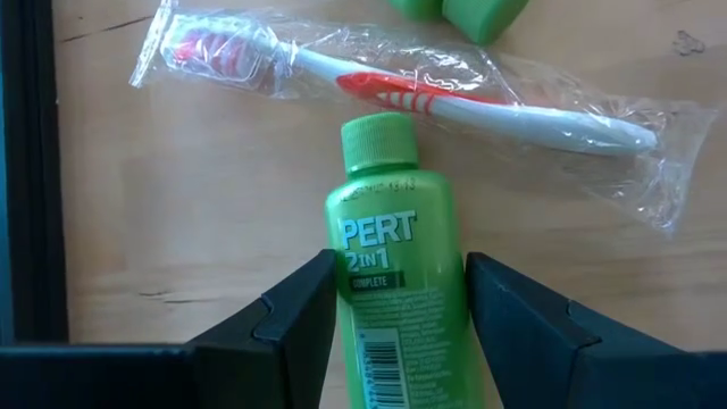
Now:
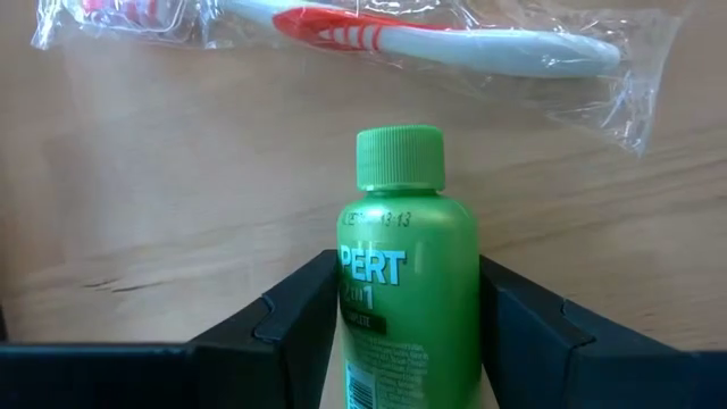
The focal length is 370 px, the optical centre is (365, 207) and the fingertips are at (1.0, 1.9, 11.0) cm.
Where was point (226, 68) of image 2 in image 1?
[288, 117]
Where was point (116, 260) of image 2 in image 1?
[171, 274]
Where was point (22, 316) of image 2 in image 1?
[83, 315]
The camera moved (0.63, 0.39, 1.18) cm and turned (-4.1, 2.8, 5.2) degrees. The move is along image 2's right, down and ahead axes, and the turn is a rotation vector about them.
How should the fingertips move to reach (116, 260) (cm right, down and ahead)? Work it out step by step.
In image 1: (171, 274)
Lens distortion: small
Without the rotation = (171, 274) rotated by (4.1, -2.8, -5.2) degrees = (156, 267)
Disparity in x = 156 - 116 = 40 px
Pixels from centre = 156 - 365 = -209 px
Depth = (focal length * move right - pixels from centre * move ahead) / disparity = (370 * 0.63 - (-209) * 1.18) / 40 = (233.1 - (-246.62)) / 40 = 479.72 / 40 = 12.0 cm
Right of the camera = (x - centre x) * depth / focal length = (116 - 365) * 12.0 / 370 = -8.1 cm
Down from the camera = (y - centre y) * depth / focal length = (260 - 207) * 12.0 / 370 = 1.7 cm
Offset = (right, down, depth) - fingertips = (-8.1, 1.7, 12.0) - (1.0, 1.9, 11.0) = (-9.1, -0.2, 1.0) cm
Between the fingers? no
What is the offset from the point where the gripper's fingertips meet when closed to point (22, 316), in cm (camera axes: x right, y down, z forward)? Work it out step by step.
In image 1: (83, 315)
Lens distortion: small
Without the rotation = (83, 315) rotated by (4.1, -2.8, -5.2) degrees = (70, 317)
Disparity in x = 70 - 22 = 48 px
Pixels from centre = 70 - 365 = -295 px
Depth = (focal length * move right - pixels from centre * move ahead) / disparity = (370 * 0.63 - (-295) * 1.18) / 48 = (233.1 - (-348.1)) / 48 = 581.2 / 48 = 12.1 cm
Right of the camera ≈ -11.4 cm
Down from the camera ≈ 3.6 cm
Offset = (right, down, depth) - fingertips = (-11.4, 3.6, 12.1) - (1.0, 1.9, 11.0) = (-12.4, 1.7, 1.1) cm
Between the fingers? no
